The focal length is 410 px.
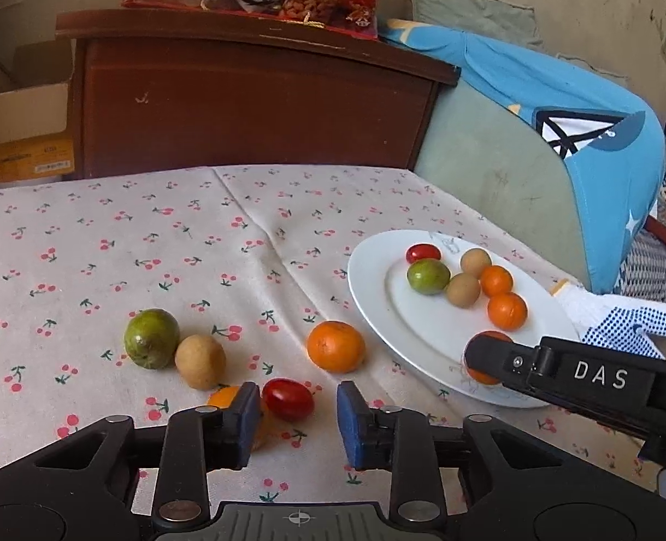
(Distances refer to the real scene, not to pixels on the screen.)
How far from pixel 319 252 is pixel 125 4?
0.470 metres

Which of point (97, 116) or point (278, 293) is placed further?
point (97, 116)

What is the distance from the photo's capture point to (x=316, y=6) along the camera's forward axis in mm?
512

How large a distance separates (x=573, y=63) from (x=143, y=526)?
1.292 meters

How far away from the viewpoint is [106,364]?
185 millimetres

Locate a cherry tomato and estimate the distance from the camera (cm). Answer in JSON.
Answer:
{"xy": [288, 399], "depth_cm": 18.7}

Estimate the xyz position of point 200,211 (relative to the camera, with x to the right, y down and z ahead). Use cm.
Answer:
(-11.1, -5.1, 33.1)

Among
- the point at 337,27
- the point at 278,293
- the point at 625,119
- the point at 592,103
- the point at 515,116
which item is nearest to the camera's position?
the point at 278,293

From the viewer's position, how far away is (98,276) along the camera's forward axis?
0.776 feet

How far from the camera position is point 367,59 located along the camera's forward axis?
1.398 ft

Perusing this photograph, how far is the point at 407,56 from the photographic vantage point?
44.5 cm

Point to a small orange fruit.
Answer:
(223, 396)

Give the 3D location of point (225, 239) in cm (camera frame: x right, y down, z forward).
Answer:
(-8.2, -2.4, 30.5)

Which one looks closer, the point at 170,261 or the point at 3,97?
the point at 170,261

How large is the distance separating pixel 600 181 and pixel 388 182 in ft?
0.831

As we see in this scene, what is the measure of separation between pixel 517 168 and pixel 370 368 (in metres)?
0.334

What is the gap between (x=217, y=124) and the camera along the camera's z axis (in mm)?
406

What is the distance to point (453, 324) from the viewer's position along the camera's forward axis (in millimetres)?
284

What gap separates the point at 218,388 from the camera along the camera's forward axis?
0.194 m

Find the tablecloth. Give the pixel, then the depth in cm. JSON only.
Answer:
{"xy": [27, 254], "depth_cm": 23.2}
